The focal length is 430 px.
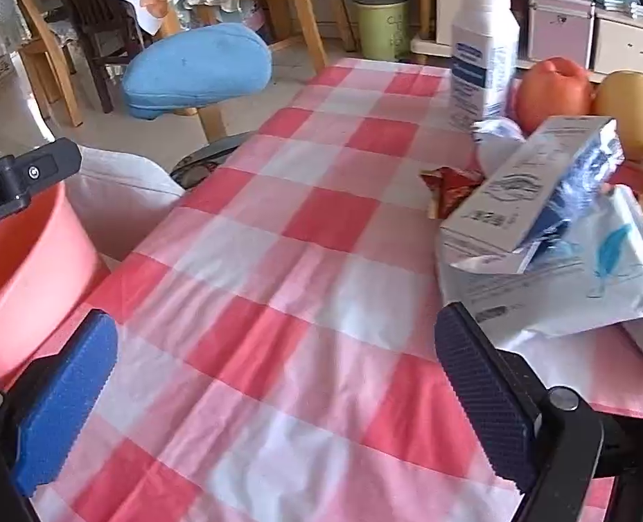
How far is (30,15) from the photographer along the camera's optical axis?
1.09m

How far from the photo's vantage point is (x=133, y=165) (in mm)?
361

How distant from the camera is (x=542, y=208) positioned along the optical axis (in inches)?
7.59

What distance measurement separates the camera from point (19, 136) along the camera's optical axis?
159.5cm

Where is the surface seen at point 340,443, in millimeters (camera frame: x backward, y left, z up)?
(-195, -11, -90)

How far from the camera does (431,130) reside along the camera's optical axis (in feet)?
1.19

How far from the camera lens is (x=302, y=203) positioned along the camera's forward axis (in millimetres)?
315

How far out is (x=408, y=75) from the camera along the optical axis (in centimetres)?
44.4

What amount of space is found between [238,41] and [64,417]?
68.9 centimetres

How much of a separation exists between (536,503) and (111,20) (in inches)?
61.48

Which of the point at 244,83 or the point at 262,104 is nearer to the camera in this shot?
the point at 244,83

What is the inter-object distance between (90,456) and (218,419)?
78 mm

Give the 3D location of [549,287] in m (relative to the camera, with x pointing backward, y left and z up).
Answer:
(-0.201, -0.120, -0.018)

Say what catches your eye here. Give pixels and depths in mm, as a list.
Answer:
- checked bench (282, 298): 259 mm
- fruit (628, 104): 265 mm

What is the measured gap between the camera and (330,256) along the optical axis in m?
0.28

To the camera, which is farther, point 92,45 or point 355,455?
point 92,45

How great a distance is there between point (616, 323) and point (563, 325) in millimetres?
57

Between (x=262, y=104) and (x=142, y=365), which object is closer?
(x=142, y=365)
